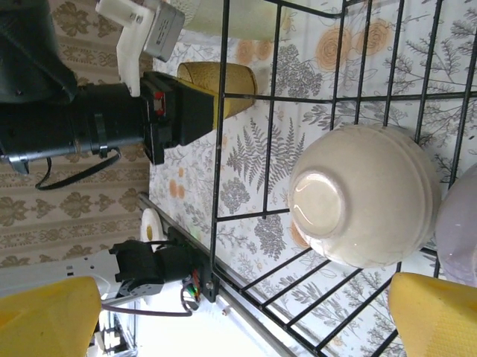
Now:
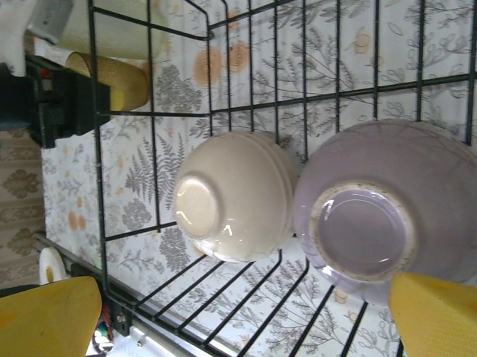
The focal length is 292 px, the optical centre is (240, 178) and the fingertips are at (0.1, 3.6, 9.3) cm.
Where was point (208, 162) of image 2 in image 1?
[338, 158]
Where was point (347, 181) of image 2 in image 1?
out of view
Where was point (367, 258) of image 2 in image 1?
out of view
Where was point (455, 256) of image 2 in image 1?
out of view
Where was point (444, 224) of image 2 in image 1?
out of view
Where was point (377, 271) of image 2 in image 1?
out of view
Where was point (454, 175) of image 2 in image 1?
out of view
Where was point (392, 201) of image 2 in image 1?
out of view
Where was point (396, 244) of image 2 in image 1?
out of view
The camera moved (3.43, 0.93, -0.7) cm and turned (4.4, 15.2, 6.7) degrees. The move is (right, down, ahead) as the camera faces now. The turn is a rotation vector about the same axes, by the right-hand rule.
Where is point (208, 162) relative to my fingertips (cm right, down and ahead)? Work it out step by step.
In image 1: (338, 158)
Lens distortion: small
Without the rotation = (338, 158) rotated by (-4.4, -15.2, -6.7) degrees = (256, 175)
Disparity in x = 256 - 208 = 48 px
Pixels from centre = 256 - 240 = 16 px
Depth = (focal length × move right - pixels from centre × move ahead) / disparity = (292 × 3.43 - 16 × (-0.7)) / 48 = (1001.56 - (-11.2)) / 48 = 1012.76 / 48 = 21.1 cm
Right of the camera = (x - centre x) × depth / focal length = (208 - 240) × 21.1 / 292 = -2.3 cm
Down from the camera = (y - centre y) × depth / focal length = (162 - 178) × 21.1 / 292 = -1.2 cm
From the fingertips = (right, down, depth) - fingertips = (-2.3, -1.2, 21.1) - (0.1, 3.6, 9.3) = (-2.4, -4.8, 11.8) cm
Between the fingers? no
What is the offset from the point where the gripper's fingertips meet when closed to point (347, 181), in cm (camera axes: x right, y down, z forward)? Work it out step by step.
In image 1: out of view, so can't triangulate
Estimated depth ≈ 14.4 cm
Right of the camera = (x - centre x) × depth / focal length = (347 - 240) × 14.4 / 292 = 5.3 cm
Down from the camera = (y - centre y) × depth / focal length = (181 - 178) × 14.4 / 292 = 0.1 cm
From the fingertips = (right, down, depth) - fingertips = (5.3, 0.1, 14.4) - (0.1, 3.6, 9.3) = (5.2, -3.5, 5.1) cm
Between the fingers? no
